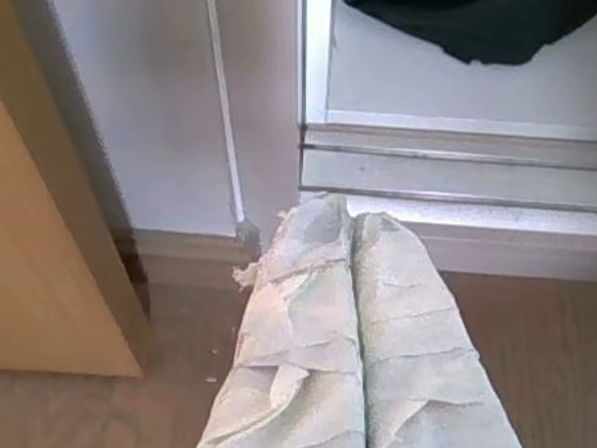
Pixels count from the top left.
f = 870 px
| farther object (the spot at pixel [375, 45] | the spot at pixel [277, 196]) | the spot at pixel [375, 45] |
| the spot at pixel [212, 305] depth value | 0.772 m |
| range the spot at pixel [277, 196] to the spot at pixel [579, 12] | 0.308 m |
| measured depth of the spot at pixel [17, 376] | 0.733 m |
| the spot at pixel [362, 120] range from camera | 0.784 m |
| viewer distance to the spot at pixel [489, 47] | 0.770 m |
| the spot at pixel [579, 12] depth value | 0.757 m |
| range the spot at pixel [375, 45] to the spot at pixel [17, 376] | 0.439 m |
